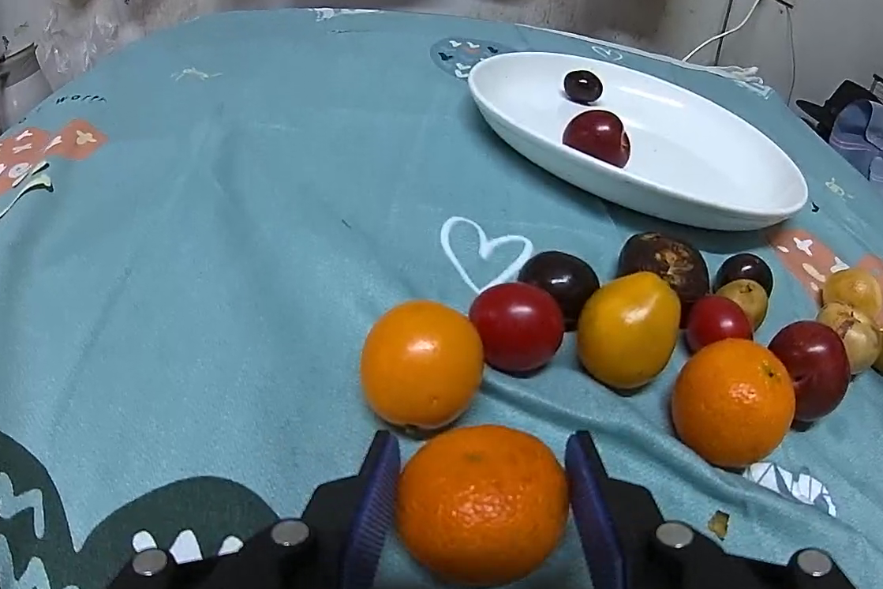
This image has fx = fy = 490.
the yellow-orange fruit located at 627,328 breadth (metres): 0.04
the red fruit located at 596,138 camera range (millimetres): 249
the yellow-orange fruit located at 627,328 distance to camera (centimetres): 16
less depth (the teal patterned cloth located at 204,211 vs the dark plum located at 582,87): teal patterned cloth
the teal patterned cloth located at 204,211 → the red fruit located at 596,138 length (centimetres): 21
